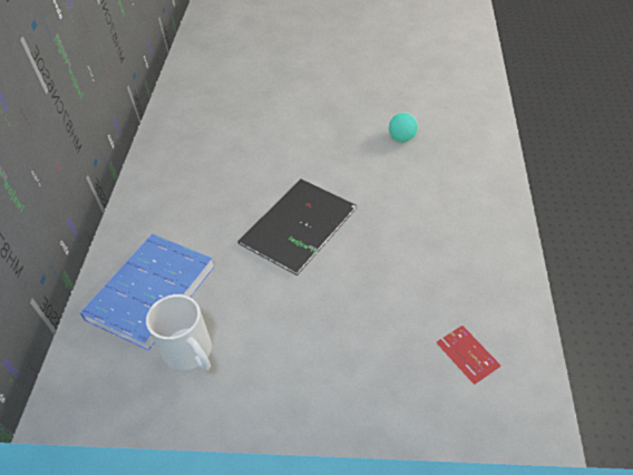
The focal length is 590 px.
(1) Determine the distance from the ball at column 402, row 127 to the book at column 145, row 287. Answer in a sentence.
Solution: Between the ball at column 402, row 127 and the book at column 145, row 287, the distance is 21.6 inches.
(2) Determine the distance from the point at column 136, row 438 to the card at column 468, row 355. Answer in a sentence.
Solution: Between the point at column 136, row 438 and the card at column 468, row 355, the distance is 18.8 inches.
(3) Determine the distance from the point at column 307, row 231 to the point at column 98, row 216. Answer in a sentence.
Solution: Between the point at column 307, row 231 and the point at column 98, row 216, the distance is 16.6 inches.
(4) Determine the distance from the point at column 66, row 313 to the point at column 255, row 229. Answer in a sentence.
Solution: Between the point at column 66, row 313 and the point at column 255, row 229, the distance is 12.7 inches.
(5) Determine the distance from the point at column 464, row 343 to the point at column 231, row 139. Answer in a sentence.
Solution: Between the point at column 464, row 343 and the point at column 231, row 139, the distance is 24.2 inches.
(6) distance camera the card at column 468, row 355
Answer in a sentence.
Solution: From the viewpoint of this photo, the card at column 468, row 355 is 33.4 inches away.
(7) From the camera, how far is the point at column 307, row 231? Answer in a sentence.
Solution: The point at column 307, row 231 appears at a camera distance of 39.7 inches.
(8) Tell me: the book at column 145, row 287 or the ball at column 402, row 127, which is nearer the camera? Answer in a sentence.
Solution: In the depth comparison of the book at column 145, row 287 and the ball at column 402, row 127, the closer one is the book.
